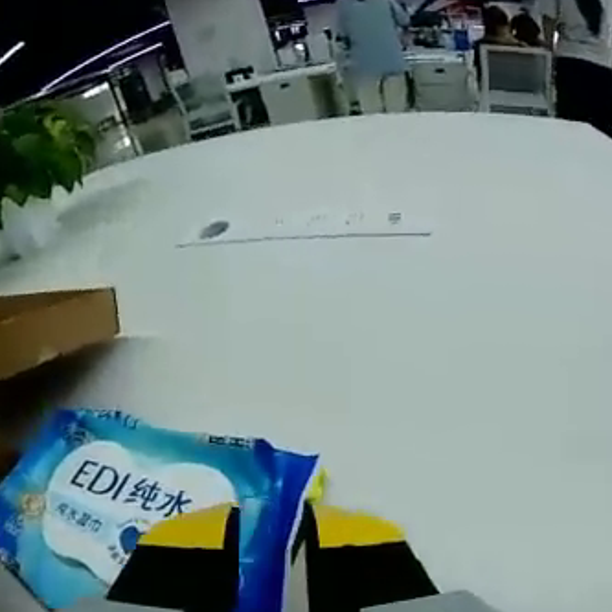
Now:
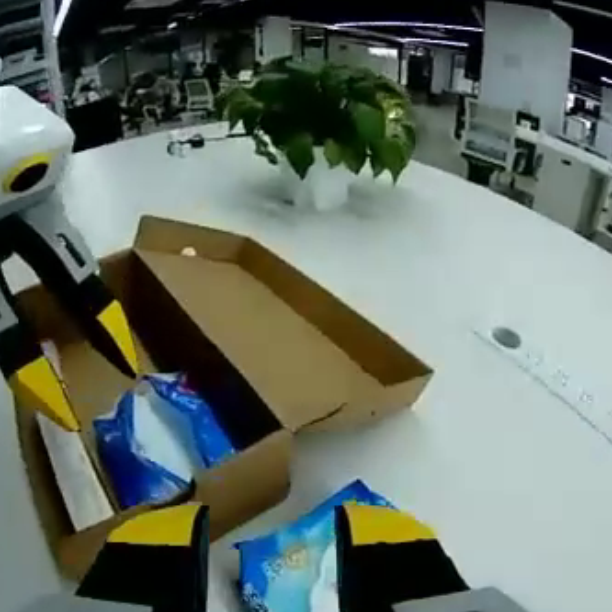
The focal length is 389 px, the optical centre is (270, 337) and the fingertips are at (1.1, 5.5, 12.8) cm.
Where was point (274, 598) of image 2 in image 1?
[23, 550]
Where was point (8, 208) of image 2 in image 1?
out of view
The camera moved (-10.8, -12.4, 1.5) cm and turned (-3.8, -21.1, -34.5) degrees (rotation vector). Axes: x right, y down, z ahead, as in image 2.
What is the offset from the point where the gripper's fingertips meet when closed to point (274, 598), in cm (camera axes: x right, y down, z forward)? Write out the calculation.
Same point in image 1: (23, 550)
Lens distortion: too large to triangulate
Depth ~ 18.5 cm
Right of the camera ~ 0.3 cm
Down from the camera ~ 14.9 cm
From the fingertips = (right, down, depth) - fingertips = (0.3, 14.9, 18.5) - (1.1, 5.5, 12.8) = (-0.8, 9.4, 5.7) cm
Between the fingers? no
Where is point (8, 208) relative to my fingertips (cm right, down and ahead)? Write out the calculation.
Same point in image 1: out of view, so can't triangulate
Depth ~ 16.3 cm
Right of the camera ~ -13.8 cm
Down from the camera ~ -6.8 cm
From the fingertips = (right, down, depth) - fingertips = (-13.8, -6.8, 16.3) - (1.1, 5.5, 12.8) = (-14.9, -12.3, 3.5) cm
Between the fingers? no
